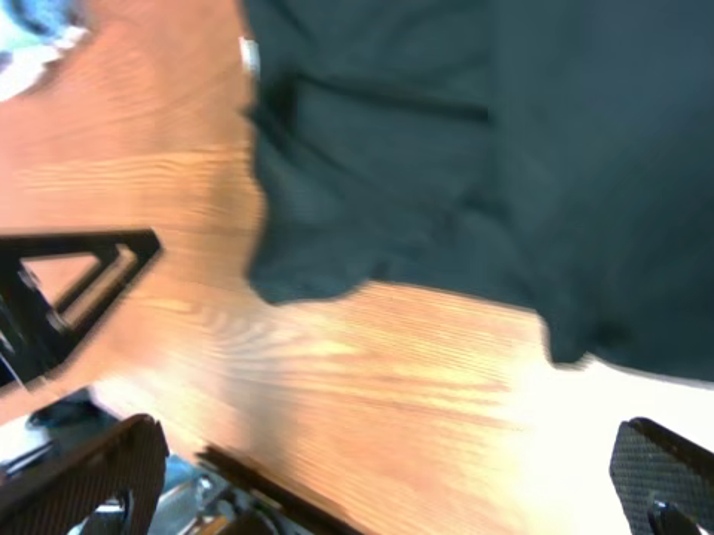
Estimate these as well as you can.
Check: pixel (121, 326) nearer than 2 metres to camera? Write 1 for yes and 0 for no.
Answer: 1
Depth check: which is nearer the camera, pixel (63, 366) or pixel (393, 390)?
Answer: pixel (63, 366)
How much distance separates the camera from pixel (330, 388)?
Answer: approximately 0.418 metres
